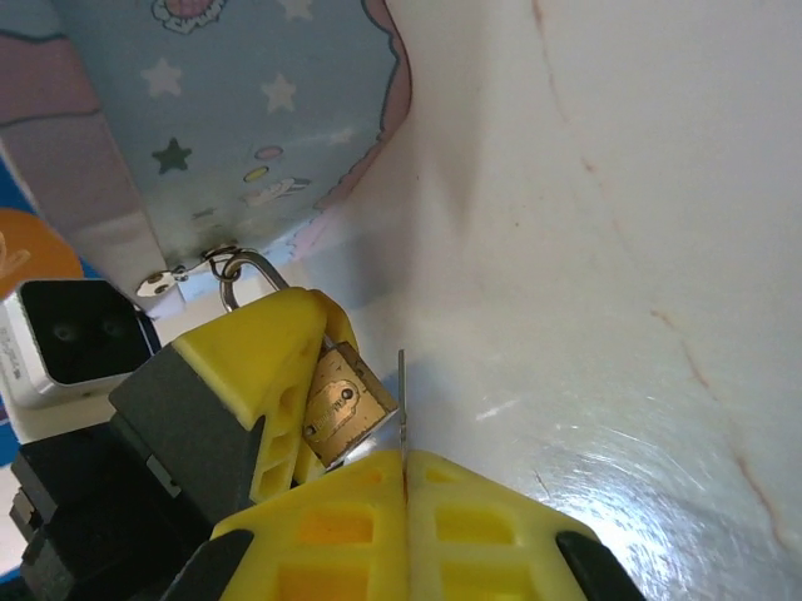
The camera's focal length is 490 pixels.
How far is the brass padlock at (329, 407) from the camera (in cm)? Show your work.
True span ~ 2.7 cm
Opposite edges: (303, 429), (372, 373)
Span in the image = sqrt((372 - 303)**2 + (429 - 373)**2) = 89 px
Depth = focal length * true span / span in the image = 490 * 2.7 / 89 = 14.9 cm
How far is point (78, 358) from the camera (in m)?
0.174
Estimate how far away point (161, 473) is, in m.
0.147
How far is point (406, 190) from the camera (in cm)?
12.6
